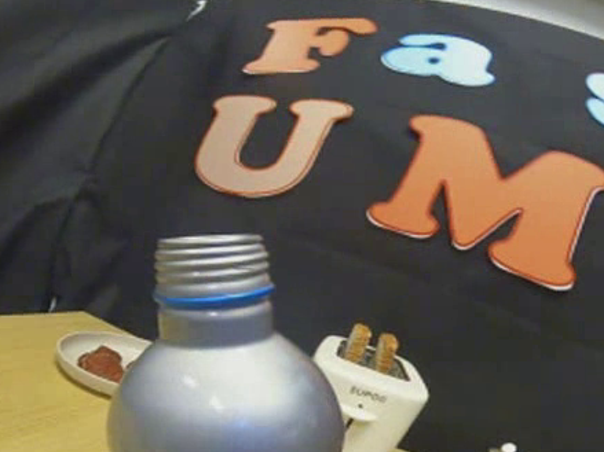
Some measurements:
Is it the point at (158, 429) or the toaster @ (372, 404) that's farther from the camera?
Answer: the toaster @ (372, 404)
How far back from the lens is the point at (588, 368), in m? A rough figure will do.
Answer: about 0.56 meters
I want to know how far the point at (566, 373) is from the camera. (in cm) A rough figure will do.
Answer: about 57 centimeters
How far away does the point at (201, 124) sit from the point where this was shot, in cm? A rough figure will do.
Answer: about 85 centimeters
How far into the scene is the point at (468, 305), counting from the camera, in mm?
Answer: about 645 millimeters
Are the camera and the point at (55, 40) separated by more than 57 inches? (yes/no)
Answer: no
